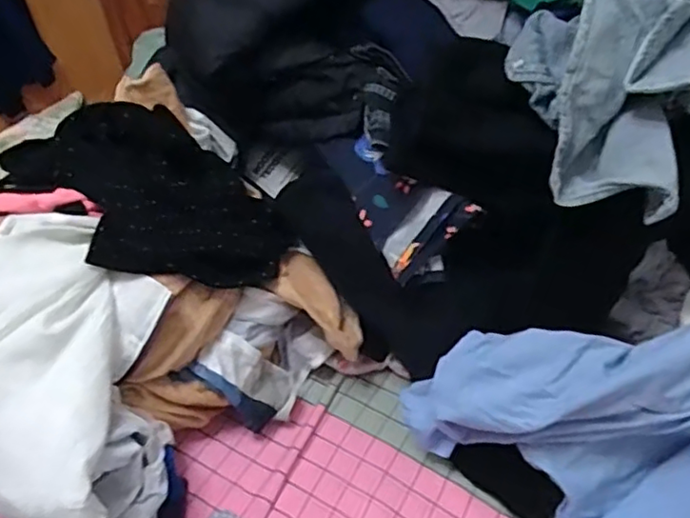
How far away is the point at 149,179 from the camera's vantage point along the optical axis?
0.632 metres

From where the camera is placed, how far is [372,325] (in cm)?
76.1

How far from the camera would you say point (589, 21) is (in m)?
0.502

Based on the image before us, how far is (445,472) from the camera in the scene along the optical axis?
2.187 ft

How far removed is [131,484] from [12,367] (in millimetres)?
153

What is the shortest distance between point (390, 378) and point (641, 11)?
0.475 m

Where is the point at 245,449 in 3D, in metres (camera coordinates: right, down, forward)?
(-0.113, 0.216, 0.699)

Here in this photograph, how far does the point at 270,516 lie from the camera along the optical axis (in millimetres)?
636

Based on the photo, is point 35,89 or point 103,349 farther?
point 35,89

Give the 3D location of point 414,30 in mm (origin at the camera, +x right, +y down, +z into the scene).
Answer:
(80, -262, 710)

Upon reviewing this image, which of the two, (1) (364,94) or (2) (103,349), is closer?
(2) (103,349)

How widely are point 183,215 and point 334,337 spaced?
0.208 meters

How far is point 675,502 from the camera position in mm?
589

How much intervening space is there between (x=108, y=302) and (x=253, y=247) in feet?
0.519

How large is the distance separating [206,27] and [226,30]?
0.031m

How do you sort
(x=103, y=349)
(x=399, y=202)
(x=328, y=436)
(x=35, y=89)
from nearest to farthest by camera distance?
(x=103, y=349) → (x=399, y=202) → (x=328, y=436) → (x=35, y=89)

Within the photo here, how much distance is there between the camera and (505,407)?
581 millimetres

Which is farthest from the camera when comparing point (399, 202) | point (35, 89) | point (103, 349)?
point (35, 89)

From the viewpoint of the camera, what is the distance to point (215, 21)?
673 mm

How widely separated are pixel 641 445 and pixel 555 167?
0.296 m

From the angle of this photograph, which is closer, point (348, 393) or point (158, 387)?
point (158, 387)

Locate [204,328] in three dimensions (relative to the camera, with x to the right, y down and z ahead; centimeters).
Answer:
(-15.0, 7.4, 65.9)

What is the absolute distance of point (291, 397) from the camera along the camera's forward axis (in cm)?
71.7
